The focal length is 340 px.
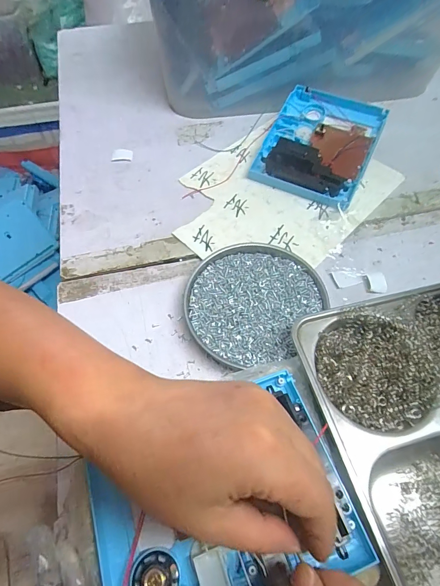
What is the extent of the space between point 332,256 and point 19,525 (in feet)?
1.346

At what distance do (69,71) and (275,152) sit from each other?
44.0 cm

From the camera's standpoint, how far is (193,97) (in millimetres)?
502

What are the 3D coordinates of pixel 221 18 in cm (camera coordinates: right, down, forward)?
(0.2, -36.8, 45.5)

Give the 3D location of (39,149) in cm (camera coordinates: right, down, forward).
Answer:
(-55.5, -44.2, 104.1)

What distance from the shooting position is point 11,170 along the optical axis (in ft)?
3.442

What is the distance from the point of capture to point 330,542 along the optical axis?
0.163 metres

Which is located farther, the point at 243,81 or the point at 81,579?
the point at 243,81

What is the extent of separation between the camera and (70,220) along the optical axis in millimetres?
407

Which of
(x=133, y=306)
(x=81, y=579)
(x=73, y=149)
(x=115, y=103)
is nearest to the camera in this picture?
(x=81, y=579)

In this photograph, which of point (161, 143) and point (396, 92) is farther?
point (396, 92)

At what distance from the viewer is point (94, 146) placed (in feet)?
1.586

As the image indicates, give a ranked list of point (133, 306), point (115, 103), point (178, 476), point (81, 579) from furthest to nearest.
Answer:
1. point (115, 103)
2. point (133, 306)
3. point (81, 579)
4. point (178, 476)

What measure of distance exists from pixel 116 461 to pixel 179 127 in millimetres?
475

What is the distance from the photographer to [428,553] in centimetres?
24.0

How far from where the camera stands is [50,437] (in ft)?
1.250

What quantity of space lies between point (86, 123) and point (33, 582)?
21.82 inches

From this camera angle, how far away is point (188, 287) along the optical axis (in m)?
0.339

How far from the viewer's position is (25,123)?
98.6 centimetres

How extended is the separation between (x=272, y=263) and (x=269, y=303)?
0.047 meters

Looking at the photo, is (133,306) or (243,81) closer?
(133,306)

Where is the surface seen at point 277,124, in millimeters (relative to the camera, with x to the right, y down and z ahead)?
(78, -228, 459)

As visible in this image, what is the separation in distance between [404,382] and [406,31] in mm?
503
